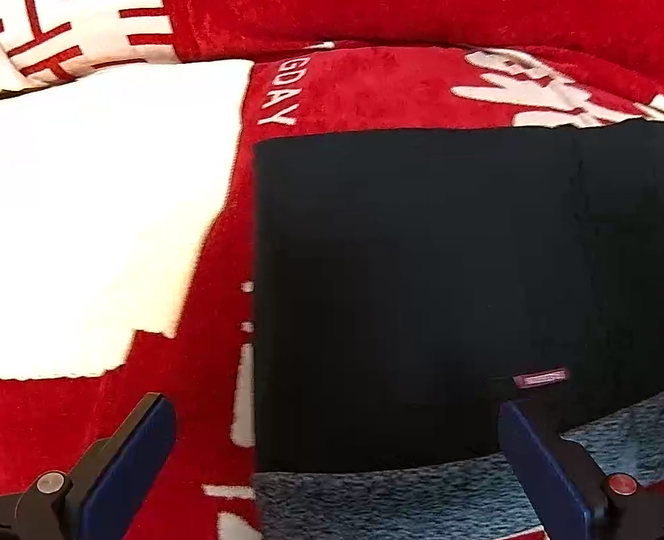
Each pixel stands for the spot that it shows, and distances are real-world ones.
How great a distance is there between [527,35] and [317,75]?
23.5 cm

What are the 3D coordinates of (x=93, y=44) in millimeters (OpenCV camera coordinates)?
(-286, -272, 372)

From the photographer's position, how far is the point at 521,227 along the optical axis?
0.553 ft

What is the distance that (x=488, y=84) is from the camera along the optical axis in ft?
1.140

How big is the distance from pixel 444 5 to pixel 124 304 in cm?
39.4

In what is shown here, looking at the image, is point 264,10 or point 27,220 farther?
point 264,10

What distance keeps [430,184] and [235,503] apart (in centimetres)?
18.4

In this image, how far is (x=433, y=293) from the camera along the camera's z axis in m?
0.160

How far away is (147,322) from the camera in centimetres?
23.2

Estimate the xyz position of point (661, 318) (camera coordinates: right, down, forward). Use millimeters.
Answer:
(149, 21, 140)

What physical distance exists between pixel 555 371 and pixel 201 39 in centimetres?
45.2

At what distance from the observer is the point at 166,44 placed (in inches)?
15.49

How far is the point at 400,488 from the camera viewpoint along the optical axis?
0.400 feet

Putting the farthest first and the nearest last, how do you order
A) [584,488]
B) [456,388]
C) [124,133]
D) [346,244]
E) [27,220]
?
1. [124,133]
2. [27,220]
3. [346,244]
4. [456,388]
5. [584,488]

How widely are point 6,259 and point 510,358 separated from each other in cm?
36.1

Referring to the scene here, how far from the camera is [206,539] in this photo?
17.0 cm

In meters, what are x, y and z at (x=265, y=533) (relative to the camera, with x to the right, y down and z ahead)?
(-0.027, 0.103, 0.135)

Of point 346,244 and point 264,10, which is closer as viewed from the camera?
point 346,244

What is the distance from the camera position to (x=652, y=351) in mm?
134

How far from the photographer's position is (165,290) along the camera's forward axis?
243 mm

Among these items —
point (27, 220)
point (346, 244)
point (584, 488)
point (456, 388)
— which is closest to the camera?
point (584, 488)

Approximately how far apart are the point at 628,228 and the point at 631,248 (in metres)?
0.011
